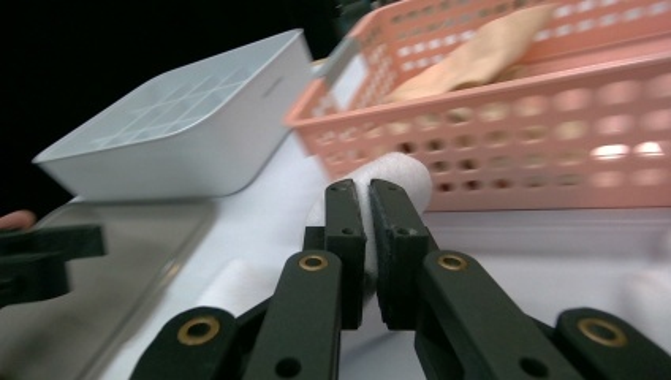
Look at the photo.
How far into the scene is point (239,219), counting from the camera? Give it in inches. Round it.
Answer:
12 inches.
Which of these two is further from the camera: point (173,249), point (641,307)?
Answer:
Point (173,249).
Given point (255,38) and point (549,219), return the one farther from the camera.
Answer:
Point (255,38).
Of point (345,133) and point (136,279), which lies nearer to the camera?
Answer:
Point (345,133).
